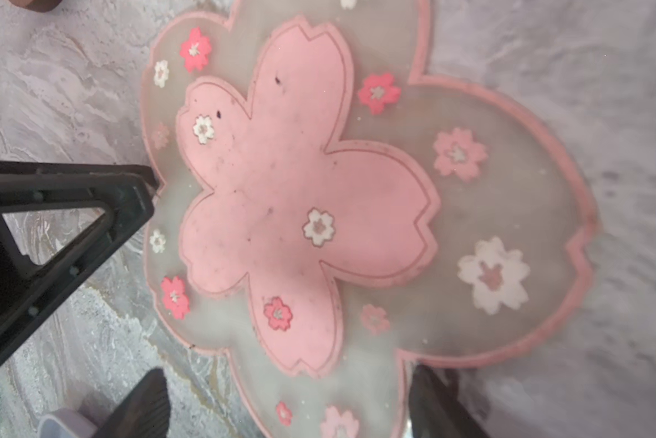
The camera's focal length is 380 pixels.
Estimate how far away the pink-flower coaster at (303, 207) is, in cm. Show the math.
True span: about 13.4 cm
Edge pixels: (194, 13), (469, 366)
Span in pixels = sqrt((469 - 194)^2 + (366 - 13)^2) = 447 px
Distance = focal length * true span / span in pixels = 380 * 13.4 / 447 = 11.4 cm
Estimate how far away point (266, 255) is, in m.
0.122
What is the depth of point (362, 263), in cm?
10.1
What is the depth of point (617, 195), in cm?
7.0
